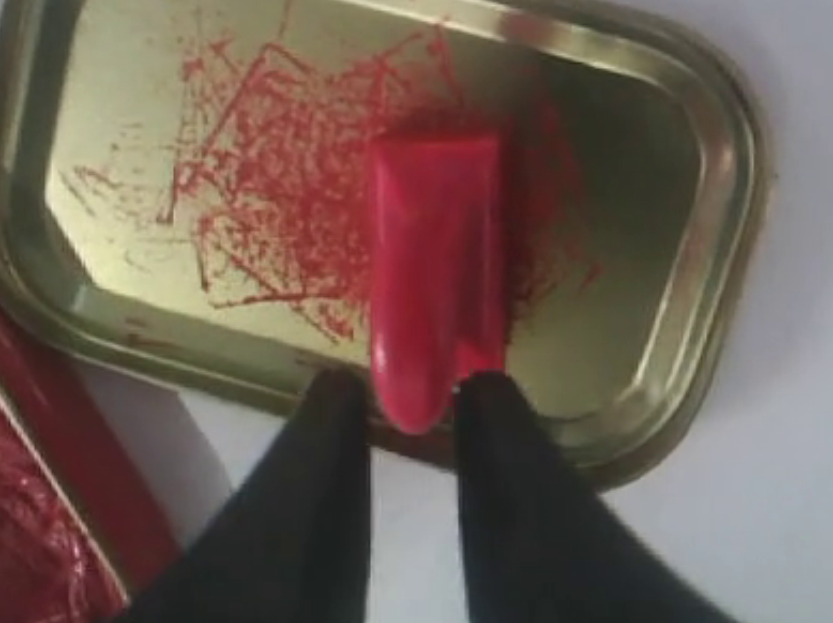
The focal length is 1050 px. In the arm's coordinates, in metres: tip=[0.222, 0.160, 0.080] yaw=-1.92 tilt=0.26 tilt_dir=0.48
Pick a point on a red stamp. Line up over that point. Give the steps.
Red stamp: pixel (440, 257)
Spot straight below the gripper: (447, 409)
Error right in the image: about -0.004 m
Error up in the image: about 0.020 m
Image right, in the arm's axes = (cos(yaw), sin(yaw)) = (cos(-1.92), sin(-1.92)) = (-0.342, -0.940)
Image up, in the arm's axes = (-sin(yaw), cos(yaw)) = (0.940, -0.342)
Move = error right * image right + error up * image up = -0.004 * (-0.342, -0.940) + 0.020 * (0.940, -0.342) = (0.020, -0.003) m
Goal = tip + move = (0.222, 0.160) + (0.020, -0.003) = (0.242, 0.157) m
Distance to move = sqrt(0.020^2 + (-0.003)^2) = 0.02022 m
Lined up to begin with (within 0.02 m)? 0.02022 >= 0.02, so no
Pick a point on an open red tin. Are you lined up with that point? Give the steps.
Open red tin: pixel (93, 463)
Spot straight below the gripper: (447, 409)
Error right in the image: about -0.072 m
Error up in the image: about -0.030 m
Image right, in the arm's axes = (cos(yaw), sin(yaw)) = (cos(-1.92), sin(-1.92)) = (-0.342, -0.940)
Image up, in the arm's axes = (-sin(yaw), cos(yaw)) = (0.940, -0.342)
Move = error right * image right + error up * image up = -0.072 * (-0.342, -0.940) + (-0.030) * (0.940, -0.342) = (-0.004, 0.078) m
Goal = tip + move = (0.222, 0.160) + (-0.004, 0.078) = (0.218, 0.238) m
Distance to move = sqrt((-0.004)^2 + 0.078^2) = 0.078 m
Lined up (within 0.02 m)? 0.078 >= 0.02, so no
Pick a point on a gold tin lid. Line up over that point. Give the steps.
Gold tin lid: pixel (125, 41)
Spot straight below the gripper: (447, 409)
Error right in the image: about -0.067 m
Error up in the image: about 0.049 m
Image right, in the arm's axes = (cos(yaw), sin(yaw)) = (cos(-1.92), sin(-1.92)) = (-0.342, -0.940)
Image up, in the arm's axes = (-sin(yaw), cos(yaw)) = (0.940, -0.342)
Move = error right * image right + error up * image up = -0.067 * (-0.342, -0.940) + 0.049 * (0.940, -0.342) = (0.069, 0.046) m
Goal = tip + move = (0.222, 0.160) + (0.069, 0.046) = (0.291, 0.206) m
Distance to move = sqrt(0.069^2 + 0.046^2) = 0.083 m
Lined up to begin with (within 0.02 m)? 0.083 >= 0.02, so no
